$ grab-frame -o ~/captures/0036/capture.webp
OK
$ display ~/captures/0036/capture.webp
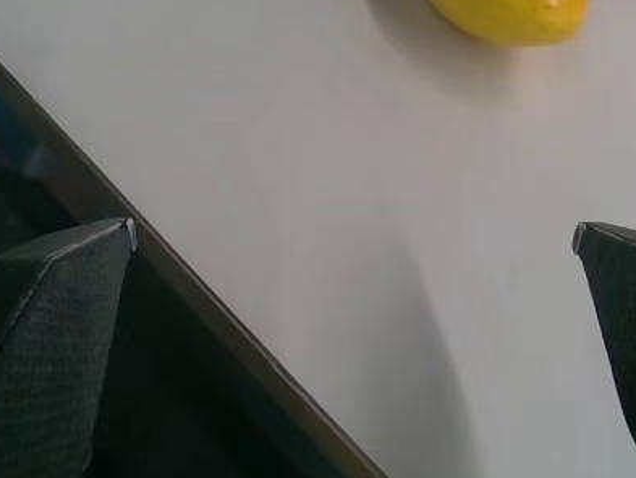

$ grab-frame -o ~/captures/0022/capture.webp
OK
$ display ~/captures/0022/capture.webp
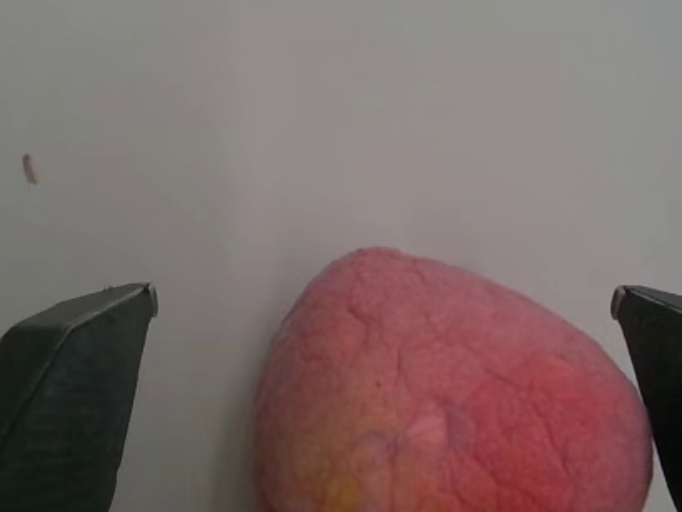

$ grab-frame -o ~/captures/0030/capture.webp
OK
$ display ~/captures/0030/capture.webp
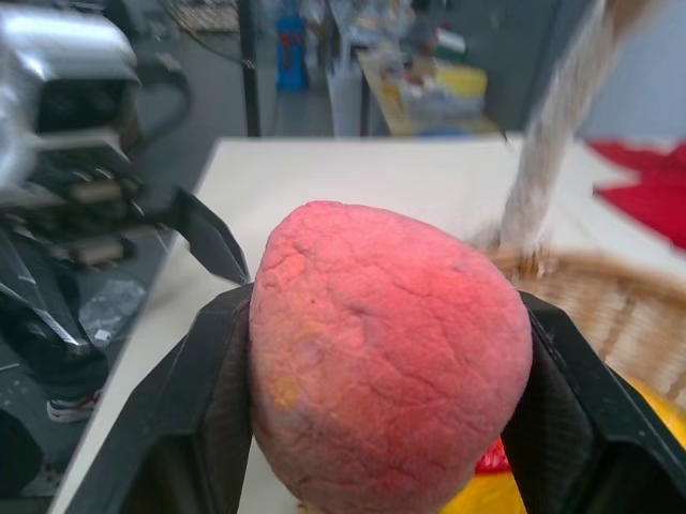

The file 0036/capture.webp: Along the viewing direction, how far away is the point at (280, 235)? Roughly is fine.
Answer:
146 mm
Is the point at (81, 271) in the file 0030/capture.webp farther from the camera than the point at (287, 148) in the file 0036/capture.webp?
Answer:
Yep
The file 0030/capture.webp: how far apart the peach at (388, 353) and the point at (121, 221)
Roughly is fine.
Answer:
174 mm
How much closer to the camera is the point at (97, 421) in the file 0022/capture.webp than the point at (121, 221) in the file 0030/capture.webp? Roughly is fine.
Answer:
118 mm
